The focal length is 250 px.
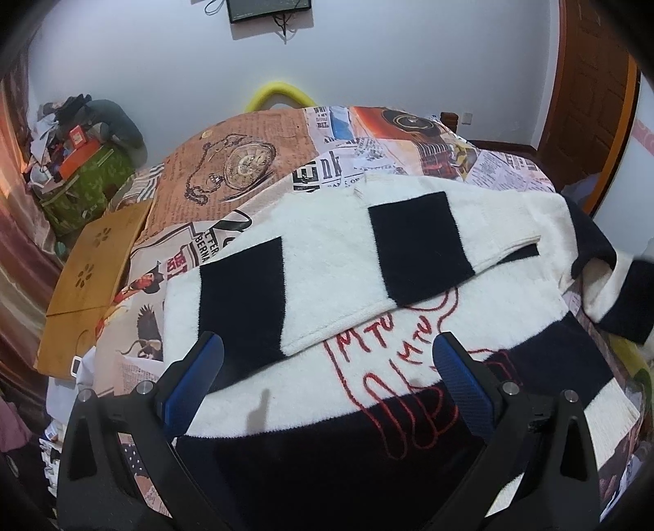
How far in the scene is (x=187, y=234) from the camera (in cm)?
41.5

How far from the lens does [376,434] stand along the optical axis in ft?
0.411

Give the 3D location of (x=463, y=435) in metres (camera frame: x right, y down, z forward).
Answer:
(0.082, 0.103, 0.109)

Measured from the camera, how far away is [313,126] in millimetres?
573

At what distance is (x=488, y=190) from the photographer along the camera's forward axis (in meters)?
0.270

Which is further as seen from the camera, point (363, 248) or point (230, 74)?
point (230, 74)

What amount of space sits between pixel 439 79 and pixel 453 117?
28.91 inches

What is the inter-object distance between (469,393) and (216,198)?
0.524 meters

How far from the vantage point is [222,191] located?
0.488 metres

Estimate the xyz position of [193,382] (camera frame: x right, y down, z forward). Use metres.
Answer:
(-0.050, 0.044, 0.076)

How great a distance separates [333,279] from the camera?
0.771ft

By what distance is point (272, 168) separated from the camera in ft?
1.562

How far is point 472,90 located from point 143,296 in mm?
1978

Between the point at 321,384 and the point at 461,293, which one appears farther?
the point at 461,293

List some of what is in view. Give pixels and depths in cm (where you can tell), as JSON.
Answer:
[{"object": "small cream-and-navy striped sweater", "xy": [327, 262], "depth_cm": 24.9}, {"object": "cluttered green bin", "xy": [86, 180]}, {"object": "bed cover", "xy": [229, 163], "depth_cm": 51.7}, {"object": "wooden lap tray", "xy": [94, 266]}]

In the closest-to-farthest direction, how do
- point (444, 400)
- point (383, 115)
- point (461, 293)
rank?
1. point (444, 400)
2. point (461, 293)
3. point (383, 115)

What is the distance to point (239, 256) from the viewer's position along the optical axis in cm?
27.4

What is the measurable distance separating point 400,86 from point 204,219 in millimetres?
1400
